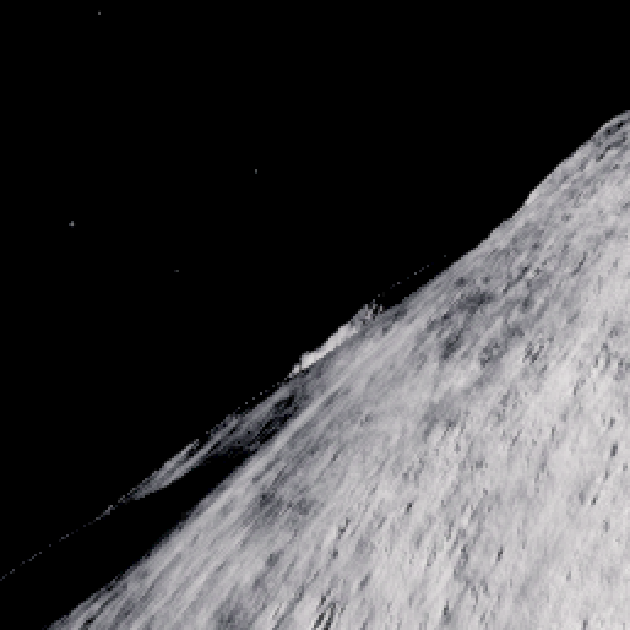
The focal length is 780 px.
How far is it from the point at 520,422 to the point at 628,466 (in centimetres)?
760

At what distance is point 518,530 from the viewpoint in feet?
52.7

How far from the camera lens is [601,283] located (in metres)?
27.3

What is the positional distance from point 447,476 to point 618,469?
9.31m

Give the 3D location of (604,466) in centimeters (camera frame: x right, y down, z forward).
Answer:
(539, 299, 1501)

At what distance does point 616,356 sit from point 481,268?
4887cm

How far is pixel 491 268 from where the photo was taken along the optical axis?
6128cm

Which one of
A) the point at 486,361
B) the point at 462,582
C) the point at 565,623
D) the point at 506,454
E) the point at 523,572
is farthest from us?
the point at 486,361

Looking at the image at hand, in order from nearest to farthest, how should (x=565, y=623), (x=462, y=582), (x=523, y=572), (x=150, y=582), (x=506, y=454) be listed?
(x=565, y=623) < (x=523, y=572) < (x=462, y=582) < (x=506, y=454) < (x=150, y=582)

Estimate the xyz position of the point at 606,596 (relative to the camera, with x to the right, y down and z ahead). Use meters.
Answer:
(4.22, 4.18, 11.33)

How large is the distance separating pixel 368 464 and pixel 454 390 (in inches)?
191

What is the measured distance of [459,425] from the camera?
88.7 ft

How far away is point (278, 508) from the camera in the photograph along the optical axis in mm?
41141

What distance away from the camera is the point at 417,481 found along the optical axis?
25.5 meters

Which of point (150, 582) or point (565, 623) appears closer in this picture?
point (565, 623)

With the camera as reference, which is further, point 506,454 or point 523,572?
point 506,454

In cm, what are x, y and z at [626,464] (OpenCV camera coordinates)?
(551, 279, 1430)

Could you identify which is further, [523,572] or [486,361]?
[486,361]

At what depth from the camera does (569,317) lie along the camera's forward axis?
26916 millimetres

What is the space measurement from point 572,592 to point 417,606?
5774mm

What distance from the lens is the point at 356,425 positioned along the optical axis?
44515 mm

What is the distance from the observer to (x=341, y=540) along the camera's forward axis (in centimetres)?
2704

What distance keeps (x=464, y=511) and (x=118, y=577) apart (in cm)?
5922
